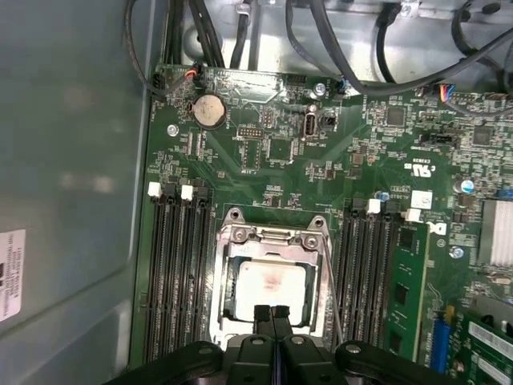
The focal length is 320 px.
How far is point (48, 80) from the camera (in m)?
0.115
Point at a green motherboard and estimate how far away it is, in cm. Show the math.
Position in the image: (287, 150)
Opposite edges: (141, 216), (479, 236)
Apparent span = √((479 − 141)² + (236 − 216)²) = 339 px
Physical span ≈ 22.5 cm
Distance = focal length × physical span ÷ apparent span = 320 × 22.5 ÷ 339 = 21.2 cm
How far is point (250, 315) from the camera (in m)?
0.204
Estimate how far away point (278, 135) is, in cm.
21.1
